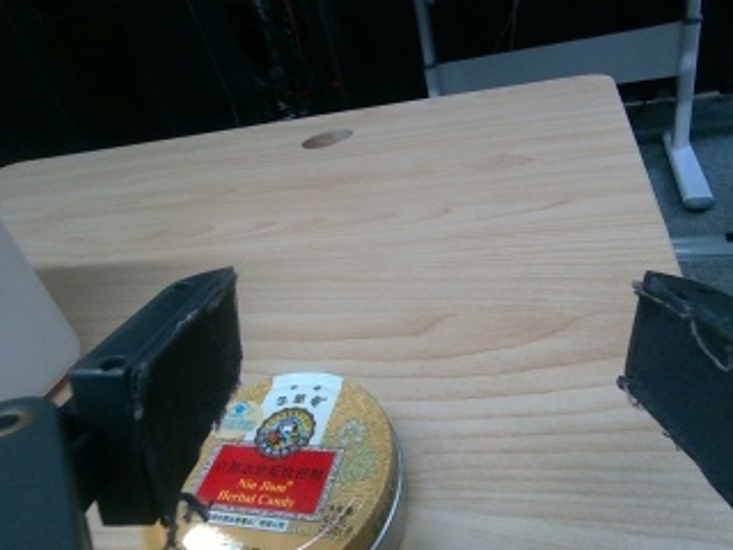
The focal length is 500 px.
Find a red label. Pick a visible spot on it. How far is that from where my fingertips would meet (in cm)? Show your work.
Where the fingertips would meet: at (423, 303), depth: about 11.2 cm
Red label: at (250, 482), depth: about 13.4 cm
Forward = object depth - fingertip depth = 13.4 - 11.2 = 2.2 cm
Right of the fingertips: about -4.5 cm
Down from the fingertips: about 5.0 cm
Straight-line distance = sqrt(forward^2 + right^2 + down^2) = sqrt(2.2^2 + (-4.5)^2 + 5.0^2) = 7.1 cm
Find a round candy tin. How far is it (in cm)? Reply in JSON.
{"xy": [292, 486], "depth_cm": 13.0}
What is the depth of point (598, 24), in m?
1.677
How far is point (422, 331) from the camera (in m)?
0.208
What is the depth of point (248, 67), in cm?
175.0
